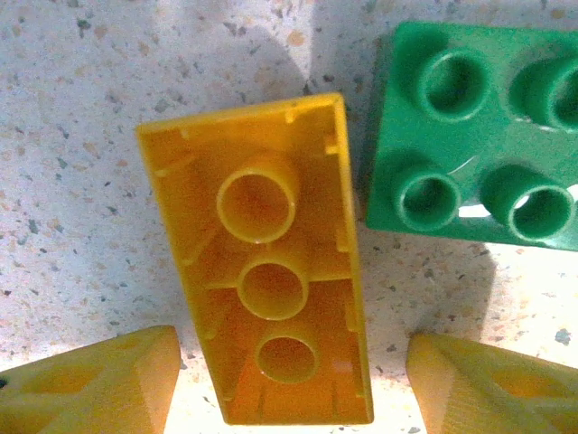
Q: Moving from the yellow lego located at (251, 181) to the green lego located at (470, 155), does the horizontal pixel coordinate increase? Answer in JSON.
A: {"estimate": "yes"}
Q: Which is horizontally closer to the right edge of the image, the green lego located at (470, 155) or the yellow lego located at (251, 181)? Answer in JSON.
A: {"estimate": "the green lego"}
